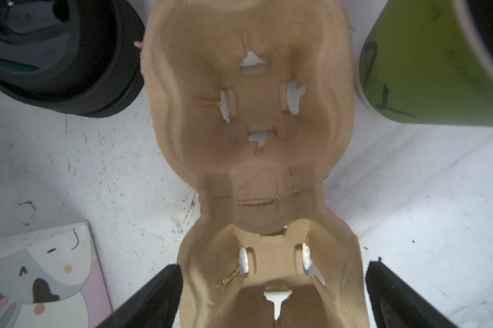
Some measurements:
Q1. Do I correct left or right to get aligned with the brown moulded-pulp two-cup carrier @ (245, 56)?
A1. Left.

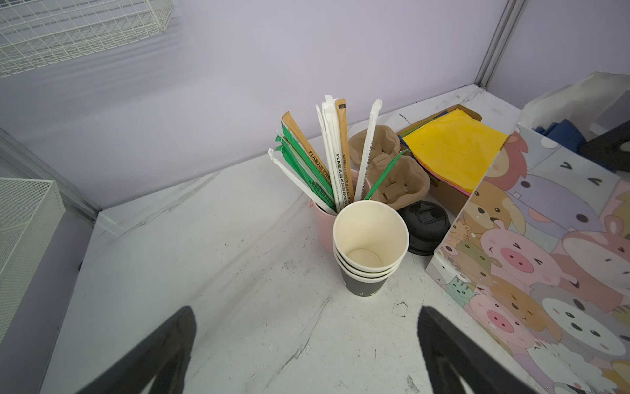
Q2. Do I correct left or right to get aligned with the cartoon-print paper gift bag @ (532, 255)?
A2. Right.

